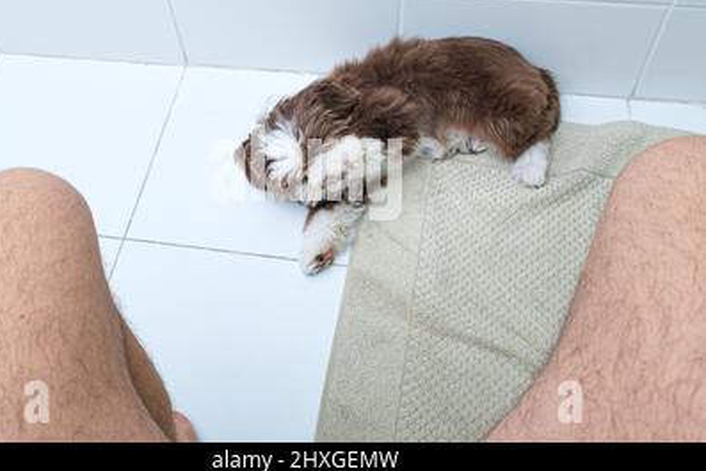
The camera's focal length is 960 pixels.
The real-world length of the brown and white puppy at (408, 112) comes to approximately 34.0cm.
The camera sees the brown and white puppy at (408, 112) at a depth of 101.0cm.
The span of the brown and white puppy at (408, 112) from edge to edge is 11.9cm.
